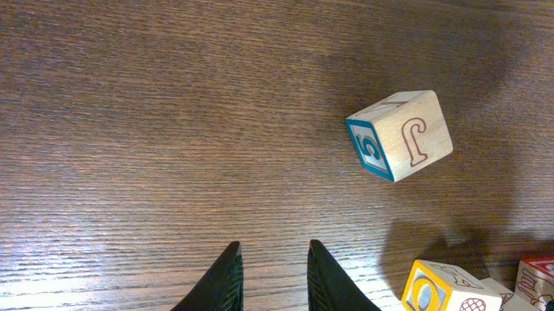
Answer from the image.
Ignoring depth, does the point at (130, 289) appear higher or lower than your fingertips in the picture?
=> lower
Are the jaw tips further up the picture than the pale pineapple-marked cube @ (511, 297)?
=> yes
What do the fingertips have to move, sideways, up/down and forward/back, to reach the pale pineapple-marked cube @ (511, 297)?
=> right: 13.4 cm, down: 7.1 cm and forward: 3.7 cm
